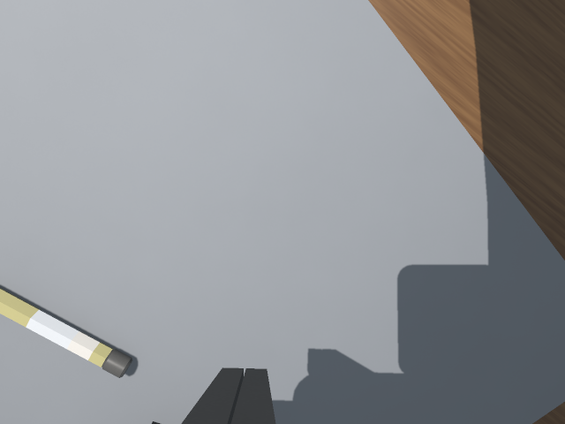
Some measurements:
The photo places the pencil located at x=64, y=334 at a depth of 0.192 metres.
In this image, the depth of pixel x=61, y=189 is roughly 0.191 metres.
Along the camera's viewing axis, pixel x=366, y=32 is 0.178 metres out.
Judging by eye, pixel x=156, y=210 is 0.192 metres from the camera.
Measured from the camera, pixel x=506, y=311 is 0.197 metres away.
The photo places pixel x=265, y=208 at a depth of 0.191 metres.
The camera's distance to pixel x=229, y=2 comes out to 0.177 metres.
From the viewpoint of this photo, pixel x=92, y=279 is 0.197 metres away.
